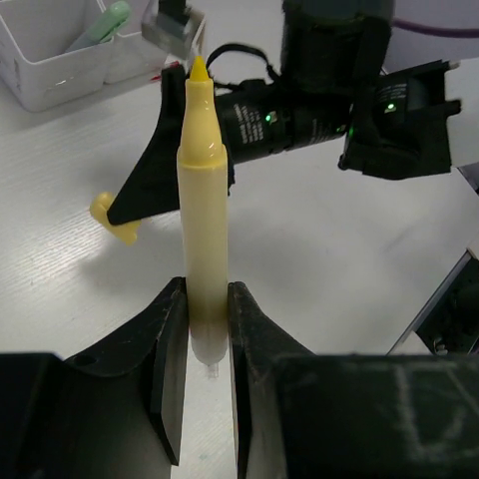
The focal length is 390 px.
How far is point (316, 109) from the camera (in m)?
0.29
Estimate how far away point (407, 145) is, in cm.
28.6
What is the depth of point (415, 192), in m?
0.61
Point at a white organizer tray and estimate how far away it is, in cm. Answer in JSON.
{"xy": [23, 35], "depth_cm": 35.8}
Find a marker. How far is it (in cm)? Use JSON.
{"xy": [203, 160], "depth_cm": 10.7}
